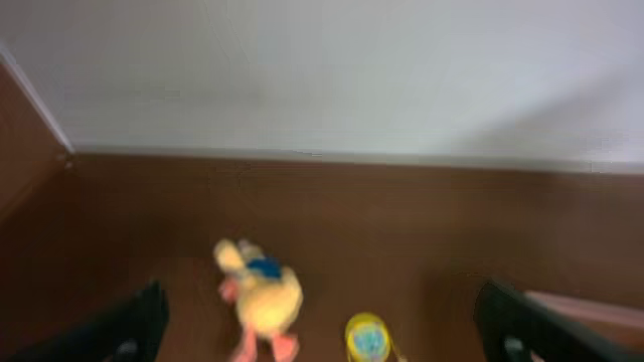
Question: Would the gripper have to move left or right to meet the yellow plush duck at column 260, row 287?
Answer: Left.

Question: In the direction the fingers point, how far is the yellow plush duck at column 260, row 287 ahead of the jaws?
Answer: 220mm.

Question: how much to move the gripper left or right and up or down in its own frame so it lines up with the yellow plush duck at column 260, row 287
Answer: 75mm to the left, then 209mm down.

